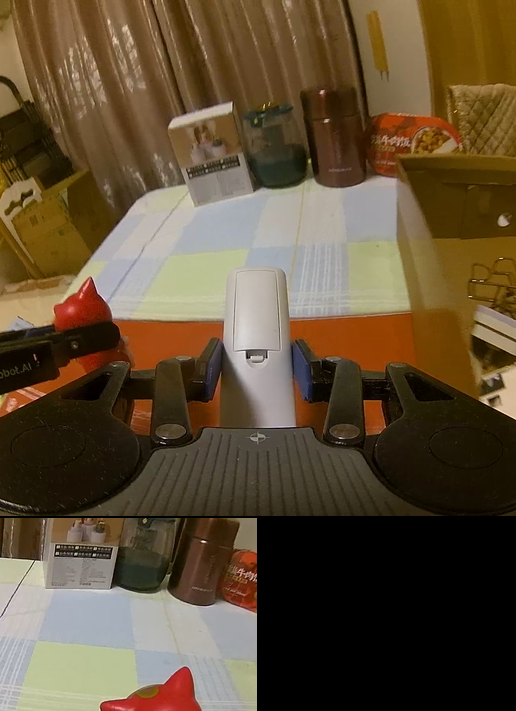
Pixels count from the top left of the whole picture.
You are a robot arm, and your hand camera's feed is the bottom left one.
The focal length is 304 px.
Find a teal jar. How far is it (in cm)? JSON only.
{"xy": [146, 549], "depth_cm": 55.8}
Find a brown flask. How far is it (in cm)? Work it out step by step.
Position in the image: (207, 553)
Opposite edges: (178, 550), (228, 565)
Span in pixels = √((228 − 178)² + (565 − 550)²) = 52 px
Real span ≈ 10.7 cm
Depth = focal length × real span / span in pixels = 304 × 10.7 / 52 = 62.6 cm
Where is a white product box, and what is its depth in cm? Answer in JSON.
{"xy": [85, 537], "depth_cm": 50.2}
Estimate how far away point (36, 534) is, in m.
1.28
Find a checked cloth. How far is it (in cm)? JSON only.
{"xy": [89, 638], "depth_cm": 44.8}
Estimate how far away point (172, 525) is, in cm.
56.2
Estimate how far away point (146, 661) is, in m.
0.44
